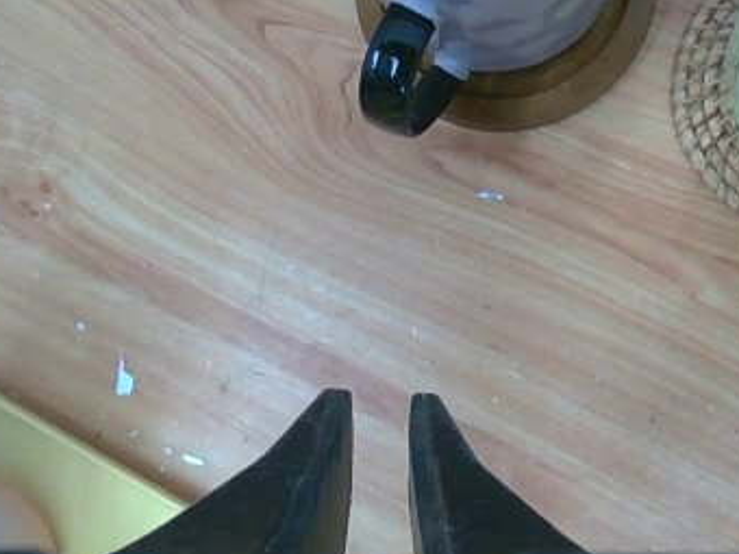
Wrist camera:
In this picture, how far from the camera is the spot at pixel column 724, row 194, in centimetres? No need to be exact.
Roughly 29 centimetres from the viewpoint.
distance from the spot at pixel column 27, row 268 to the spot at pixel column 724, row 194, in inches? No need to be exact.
About 11 inches apart.
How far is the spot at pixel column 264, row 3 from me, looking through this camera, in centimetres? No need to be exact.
The camera is 33 centimetres from the spot at pixel column 264, row 3.
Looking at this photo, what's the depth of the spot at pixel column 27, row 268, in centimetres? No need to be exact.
It's 35 centimetres away.
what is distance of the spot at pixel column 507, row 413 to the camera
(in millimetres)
Around 304 millimetres.
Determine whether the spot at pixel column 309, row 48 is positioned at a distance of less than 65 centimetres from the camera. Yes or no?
Yes.
